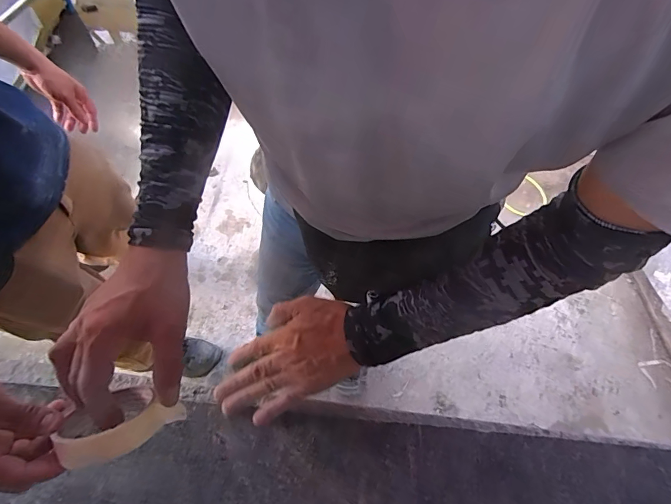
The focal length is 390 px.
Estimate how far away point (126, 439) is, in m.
0.32
